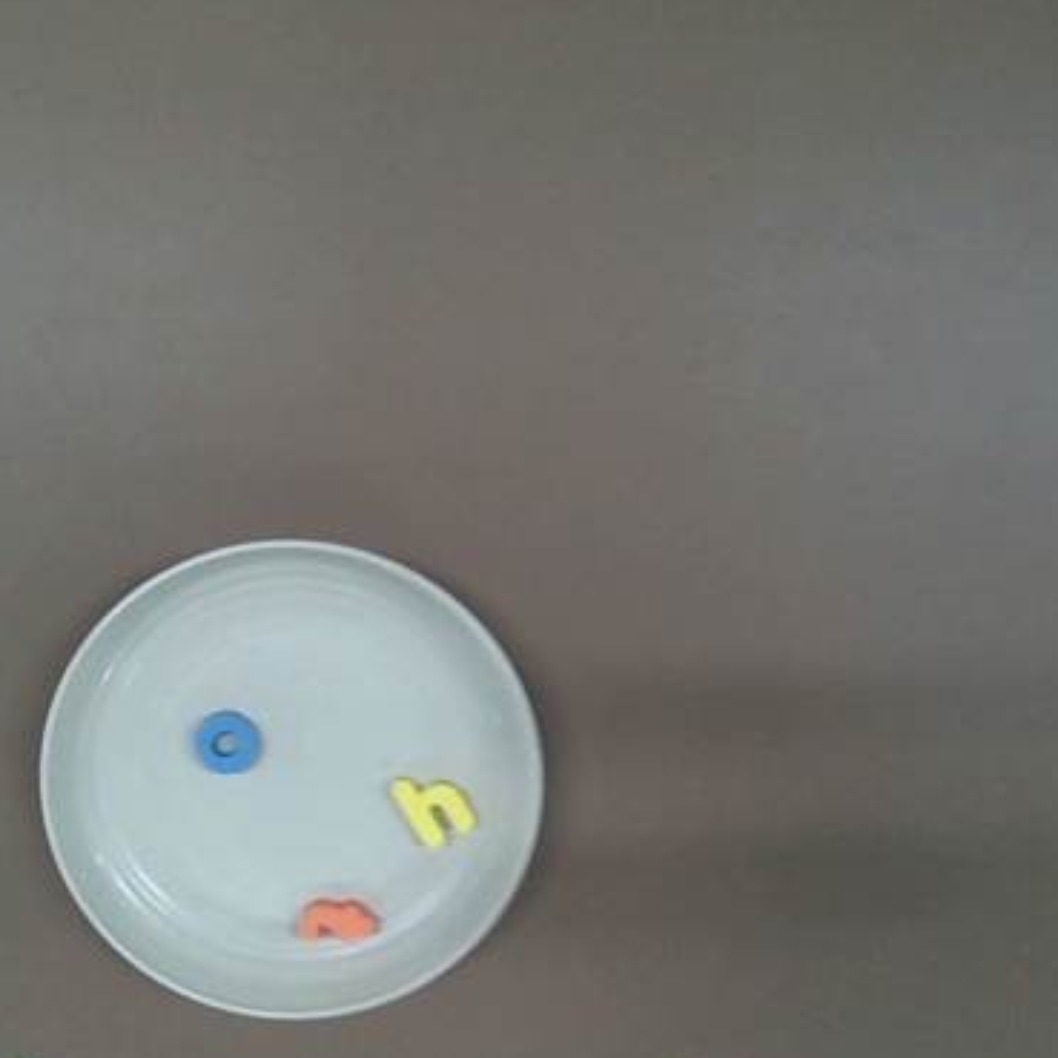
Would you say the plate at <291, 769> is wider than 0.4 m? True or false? false
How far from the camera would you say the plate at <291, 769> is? 46.3 cm
